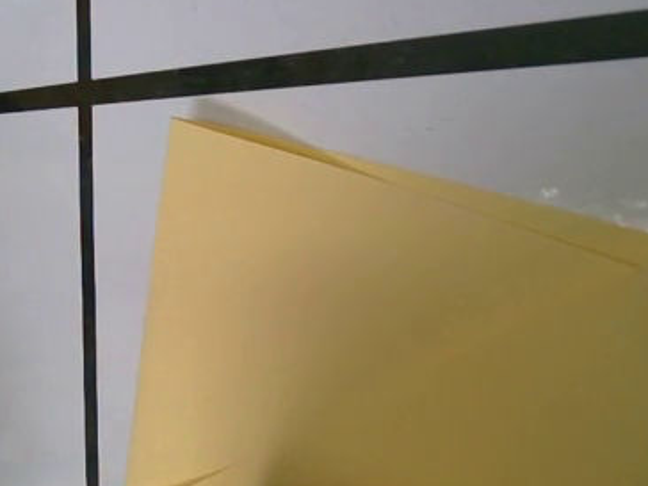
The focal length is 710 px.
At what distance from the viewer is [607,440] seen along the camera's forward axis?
0.067m

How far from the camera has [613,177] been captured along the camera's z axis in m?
0.066

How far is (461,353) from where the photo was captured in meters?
0.075

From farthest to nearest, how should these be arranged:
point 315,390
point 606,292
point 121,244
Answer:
point 121,244 → point 315,390 → point 606,292

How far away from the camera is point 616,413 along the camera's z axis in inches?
2.62

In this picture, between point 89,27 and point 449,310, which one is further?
point 89,27

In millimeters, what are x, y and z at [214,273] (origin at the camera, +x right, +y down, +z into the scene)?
(-15, 4, 97)

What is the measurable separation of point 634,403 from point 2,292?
114mm

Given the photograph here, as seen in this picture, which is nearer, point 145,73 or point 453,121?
point 453,121

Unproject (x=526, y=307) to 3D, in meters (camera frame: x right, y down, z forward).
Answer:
(0.019, 0.006, 0.071)

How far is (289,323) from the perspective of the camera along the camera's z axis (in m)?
0.089

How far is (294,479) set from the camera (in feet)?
0.295

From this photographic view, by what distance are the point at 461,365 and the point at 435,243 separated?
1.3 centimetres

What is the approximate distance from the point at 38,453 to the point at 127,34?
0.081 meters

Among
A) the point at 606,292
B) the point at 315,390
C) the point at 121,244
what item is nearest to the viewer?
the point at 606,292

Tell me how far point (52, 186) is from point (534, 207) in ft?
0.277

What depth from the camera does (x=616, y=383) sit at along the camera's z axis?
0.066 metres

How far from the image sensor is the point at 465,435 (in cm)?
7.5

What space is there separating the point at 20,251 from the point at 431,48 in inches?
3.50

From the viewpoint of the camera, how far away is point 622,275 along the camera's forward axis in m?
0.066

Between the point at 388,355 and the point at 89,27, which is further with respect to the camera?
the point at 89,27

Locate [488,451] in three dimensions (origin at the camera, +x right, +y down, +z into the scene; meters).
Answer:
(0.017, 0.022, 0.074)
